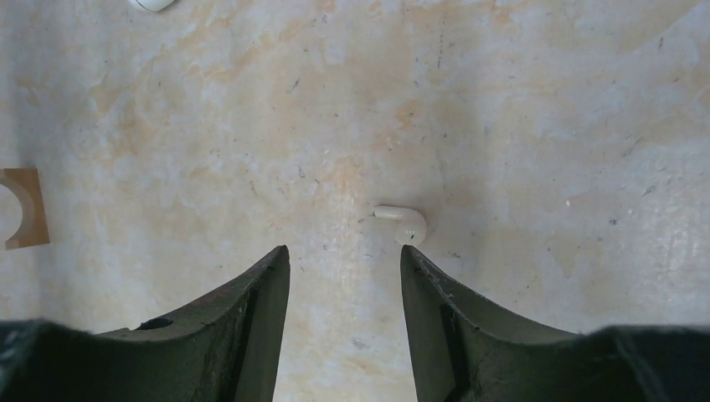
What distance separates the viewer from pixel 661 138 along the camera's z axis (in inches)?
5.64

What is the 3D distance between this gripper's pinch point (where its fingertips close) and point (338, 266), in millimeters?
67

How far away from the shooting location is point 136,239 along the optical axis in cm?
29.4

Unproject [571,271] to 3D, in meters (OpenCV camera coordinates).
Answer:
(0.097, 0.031, 0.161)

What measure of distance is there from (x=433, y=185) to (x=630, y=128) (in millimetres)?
85

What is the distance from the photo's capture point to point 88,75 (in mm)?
303

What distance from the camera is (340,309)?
0.215 metres

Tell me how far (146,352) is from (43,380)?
0.037 feet

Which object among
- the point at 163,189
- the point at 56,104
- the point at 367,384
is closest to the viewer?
the point at 367,384

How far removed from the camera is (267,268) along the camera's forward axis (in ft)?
0.368

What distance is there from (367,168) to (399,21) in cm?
7.7

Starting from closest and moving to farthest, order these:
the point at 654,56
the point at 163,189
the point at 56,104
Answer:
the point at 654,56 < the point at 163,189 < the point at 56,104

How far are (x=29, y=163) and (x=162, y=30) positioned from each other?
22.6 centimetres

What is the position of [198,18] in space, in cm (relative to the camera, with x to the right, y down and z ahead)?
(-10.6, -12.6, 24.4)

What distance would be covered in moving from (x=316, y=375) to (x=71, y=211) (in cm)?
28.0

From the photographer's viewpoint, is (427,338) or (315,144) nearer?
(427,338)

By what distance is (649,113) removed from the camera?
0.144m

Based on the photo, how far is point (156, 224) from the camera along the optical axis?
0.282m

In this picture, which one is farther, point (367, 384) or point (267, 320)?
point (367, 384)

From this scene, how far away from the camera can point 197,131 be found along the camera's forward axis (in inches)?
9.97

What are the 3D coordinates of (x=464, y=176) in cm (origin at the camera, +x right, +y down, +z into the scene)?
(5.4, -1.3, 17.8)

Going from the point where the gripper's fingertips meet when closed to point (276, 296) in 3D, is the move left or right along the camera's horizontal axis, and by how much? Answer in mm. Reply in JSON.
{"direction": "left", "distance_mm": 21}

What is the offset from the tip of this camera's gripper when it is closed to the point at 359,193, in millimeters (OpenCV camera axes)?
(6, -26, 54)

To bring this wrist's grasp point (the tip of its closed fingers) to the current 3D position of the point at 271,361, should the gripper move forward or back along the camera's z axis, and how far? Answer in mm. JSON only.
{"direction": "back", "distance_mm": 37}

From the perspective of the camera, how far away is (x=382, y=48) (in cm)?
19.0

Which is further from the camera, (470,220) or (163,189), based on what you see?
(163,189)

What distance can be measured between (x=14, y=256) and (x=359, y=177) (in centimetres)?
42.2
